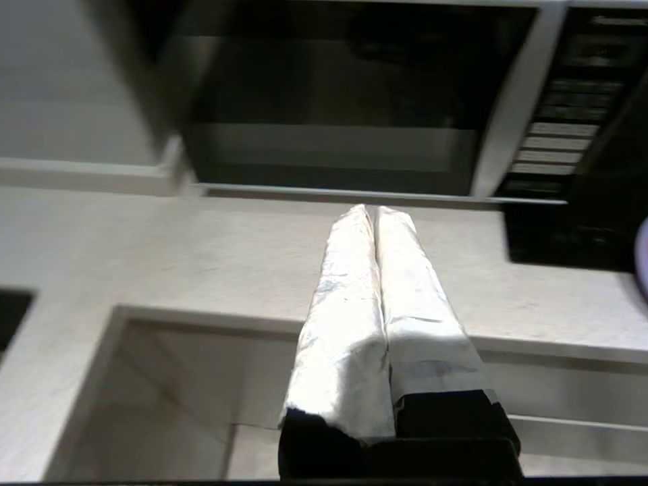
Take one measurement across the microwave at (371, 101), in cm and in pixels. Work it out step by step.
Real size ≈ 46.3 cm
Edges: (169, 101), (627, 101)
Size in the image = 627 - 169 = 458 px
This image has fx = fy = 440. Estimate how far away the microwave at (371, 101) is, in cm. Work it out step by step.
Depth = focal length × real size / size in the image = 440 × 46.3 / 458 = 44.5 cm
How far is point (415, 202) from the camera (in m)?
0.591
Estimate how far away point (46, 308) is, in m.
0.539
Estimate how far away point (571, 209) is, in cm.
56.8
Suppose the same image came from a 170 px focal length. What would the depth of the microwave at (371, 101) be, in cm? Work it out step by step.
Depth = focal length × real size / size in the image = 170 × 46.3 / 458 = 17.2 cm
